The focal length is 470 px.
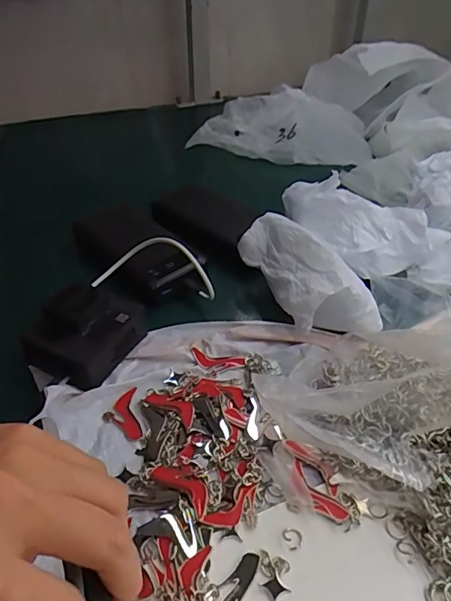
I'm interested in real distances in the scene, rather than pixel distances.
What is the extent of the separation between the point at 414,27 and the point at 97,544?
942 mm

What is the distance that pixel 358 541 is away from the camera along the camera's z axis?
0.912ft

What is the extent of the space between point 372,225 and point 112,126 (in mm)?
570

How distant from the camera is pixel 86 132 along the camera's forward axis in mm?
813

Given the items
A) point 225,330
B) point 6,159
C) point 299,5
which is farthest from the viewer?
point 299,5

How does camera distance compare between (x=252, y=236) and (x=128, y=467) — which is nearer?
(x=128, y=467)

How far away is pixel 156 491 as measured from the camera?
0.985ft

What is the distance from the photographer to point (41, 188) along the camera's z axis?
0.888m

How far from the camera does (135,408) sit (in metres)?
0.353

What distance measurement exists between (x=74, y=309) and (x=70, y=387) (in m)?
0.061

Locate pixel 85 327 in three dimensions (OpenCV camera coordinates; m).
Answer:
(-0.111, 0.021, 0.370)

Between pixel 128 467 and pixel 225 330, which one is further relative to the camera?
pixel 225 330

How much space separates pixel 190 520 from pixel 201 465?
37mm

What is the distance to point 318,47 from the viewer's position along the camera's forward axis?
37.42 inches

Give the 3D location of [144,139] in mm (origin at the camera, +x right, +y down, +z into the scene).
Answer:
(-148, -297, 858)

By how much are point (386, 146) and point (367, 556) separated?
554mm

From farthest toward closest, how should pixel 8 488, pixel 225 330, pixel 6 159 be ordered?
pixel 6 159
pixel 225 330
pixel 8 488

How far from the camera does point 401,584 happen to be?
0.262 m

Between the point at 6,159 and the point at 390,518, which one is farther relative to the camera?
the point at 6,159

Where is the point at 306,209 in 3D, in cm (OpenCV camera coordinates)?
(8.1, -9.1, 46.8)

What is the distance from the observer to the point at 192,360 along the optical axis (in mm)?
386

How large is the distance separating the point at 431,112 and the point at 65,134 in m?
0.584

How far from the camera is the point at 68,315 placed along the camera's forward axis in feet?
1.192
